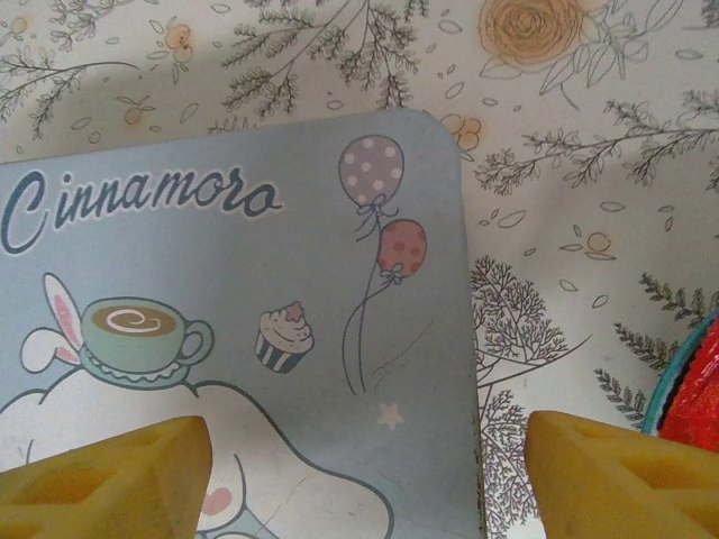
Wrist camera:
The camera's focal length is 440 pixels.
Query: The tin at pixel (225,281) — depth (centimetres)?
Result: Approximately 10.6 centimetres
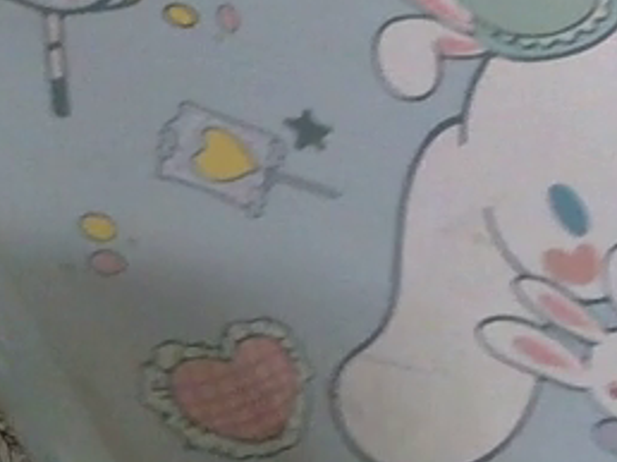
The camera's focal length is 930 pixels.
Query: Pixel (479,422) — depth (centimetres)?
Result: Approximately 11.5 centimetres
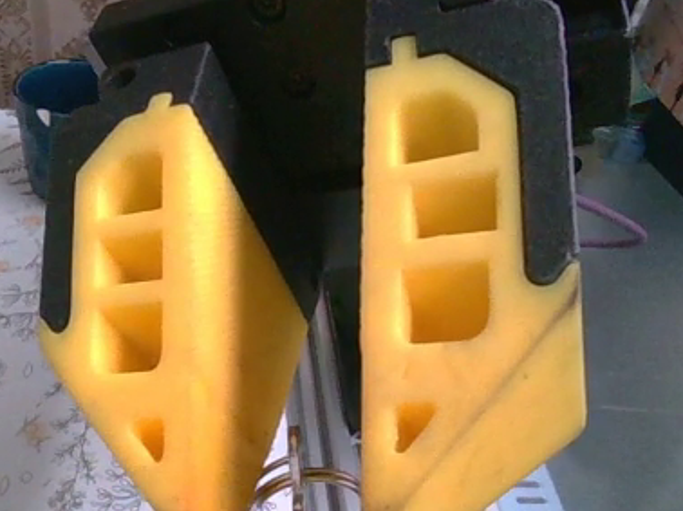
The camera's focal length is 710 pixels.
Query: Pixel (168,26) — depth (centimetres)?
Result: Approximately 12.1 centimetres
